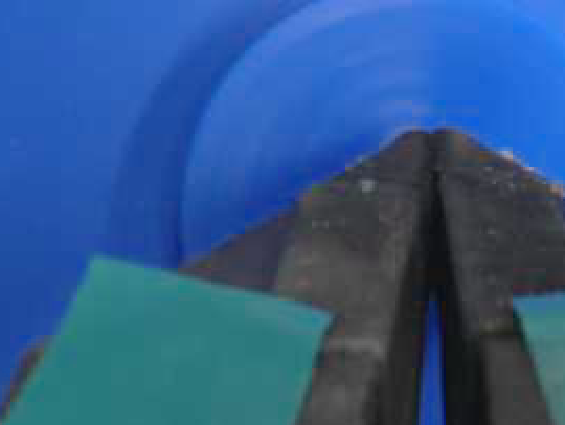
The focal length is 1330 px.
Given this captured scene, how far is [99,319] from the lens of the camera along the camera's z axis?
85 mm

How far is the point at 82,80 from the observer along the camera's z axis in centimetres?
16.0

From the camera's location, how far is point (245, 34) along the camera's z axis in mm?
161

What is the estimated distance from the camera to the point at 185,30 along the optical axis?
0.16m

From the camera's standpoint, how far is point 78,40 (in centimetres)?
16.0

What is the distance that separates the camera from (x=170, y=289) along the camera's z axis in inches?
3.47

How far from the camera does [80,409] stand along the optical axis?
0.08m
